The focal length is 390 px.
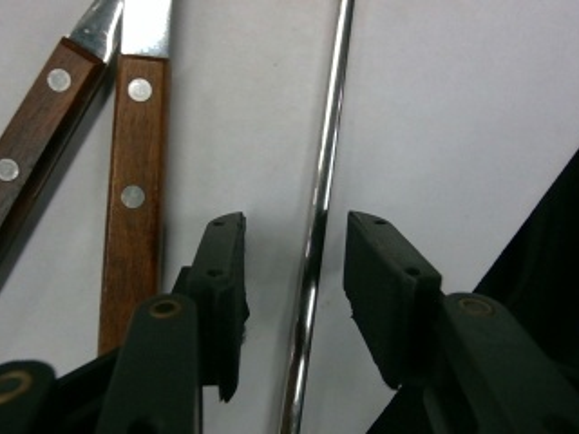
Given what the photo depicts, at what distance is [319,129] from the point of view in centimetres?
11.7

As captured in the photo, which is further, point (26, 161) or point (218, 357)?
point (26, 161)

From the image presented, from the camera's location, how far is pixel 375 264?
8.3 cm

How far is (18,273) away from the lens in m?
0.107

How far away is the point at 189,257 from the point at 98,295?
0.028 meters

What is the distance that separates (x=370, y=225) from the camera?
0.092 metres

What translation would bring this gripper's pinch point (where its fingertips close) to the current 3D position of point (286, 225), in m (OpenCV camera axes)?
(-0.003, -0.005, 0.003)

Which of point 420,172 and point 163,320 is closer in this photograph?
point 163,320

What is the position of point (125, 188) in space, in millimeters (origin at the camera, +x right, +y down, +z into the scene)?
(-43, -7, 101)

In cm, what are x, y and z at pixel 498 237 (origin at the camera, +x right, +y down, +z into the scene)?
(6.5, 0.6, 12.6)

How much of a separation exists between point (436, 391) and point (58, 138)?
0.106 m

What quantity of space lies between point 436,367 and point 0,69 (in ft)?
0.429

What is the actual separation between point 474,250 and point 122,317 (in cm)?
10.6

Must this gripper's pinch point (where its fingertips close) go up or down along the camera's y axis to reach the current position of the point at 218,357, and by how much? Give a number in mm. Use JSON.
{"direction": "down", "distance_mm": 18}

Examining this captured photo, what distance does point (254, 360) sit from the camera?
118 mm

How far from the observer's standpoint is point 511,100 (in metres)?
0.124

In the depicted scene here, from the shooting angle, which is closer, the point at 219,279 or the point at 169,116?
the point at 219,279

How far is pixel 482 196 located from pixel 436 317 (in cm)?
6.7

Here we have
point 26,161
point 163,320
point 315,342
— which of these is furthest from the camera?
point 315,342

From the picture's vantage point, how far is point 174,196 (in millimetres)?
112

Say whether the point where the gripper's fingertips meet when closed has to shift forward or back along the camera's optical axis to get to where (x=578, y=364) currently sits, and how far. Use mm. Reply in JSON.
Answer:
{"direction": "forward", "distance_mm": 52}

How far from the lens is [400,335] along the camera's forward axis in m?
0.075

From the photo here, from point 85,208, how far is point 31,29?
0.171 ft

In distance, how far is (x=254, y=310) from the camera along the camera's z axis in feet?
0.383

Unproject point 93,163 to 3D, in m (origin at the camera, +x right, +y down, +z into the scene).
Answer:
(-0.056, -0.015, 0.108)

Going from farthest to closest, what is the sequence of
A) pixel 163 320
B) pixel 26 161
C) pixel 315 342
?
1. pixel 315 342
2. pixel 26 161
3. pixel 163 320

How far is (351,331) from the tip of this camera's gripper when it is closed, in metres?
0.033
